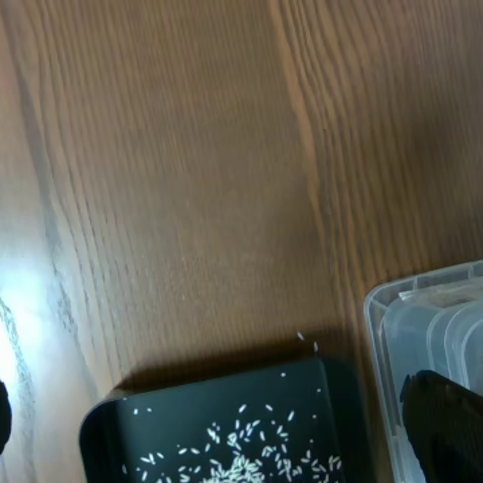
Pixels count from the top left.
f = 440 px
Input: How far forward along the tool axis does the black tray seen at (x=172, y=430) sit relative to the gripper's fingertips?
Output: 0.156 metres ahead.
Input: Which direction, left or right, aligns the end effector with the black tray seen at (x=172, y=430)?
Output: Looks like left.
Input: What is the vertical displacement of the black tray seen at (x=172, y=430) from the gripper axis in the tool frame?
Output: Move 0.193 metres down.
